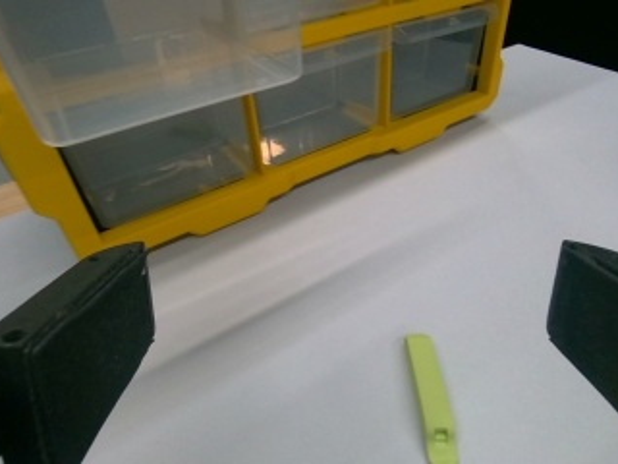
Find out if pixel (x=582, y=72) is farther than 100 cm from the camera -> No.
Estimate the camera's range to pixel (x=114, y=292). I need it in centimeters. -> Roughly 7.7 cm.
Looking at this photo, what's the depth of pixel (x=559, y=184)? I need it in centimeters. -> Roughly 33.7 cm.
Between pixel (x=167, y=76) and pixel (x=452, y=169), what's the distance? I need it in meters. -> Roughly 0.262 m.
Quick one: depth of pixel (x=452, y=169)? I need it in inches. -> Roughly 14.1 in.
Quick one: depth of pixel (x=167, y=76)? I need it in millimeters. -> Roughly 168 mm.
